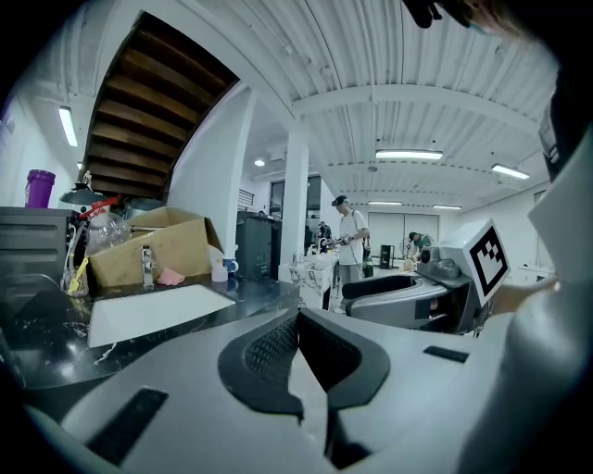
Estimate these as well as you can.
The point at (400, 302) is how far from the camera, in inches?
3.5 in
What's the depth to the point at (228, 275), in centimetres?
71.4 cm
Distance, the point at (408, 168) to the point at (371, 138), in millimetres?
1355 mm
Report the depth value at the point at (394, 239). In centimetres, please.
401.0 cm
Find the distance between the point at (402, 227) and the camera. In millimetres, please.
3905 mm
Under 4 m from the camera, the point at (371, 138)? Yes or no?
yes
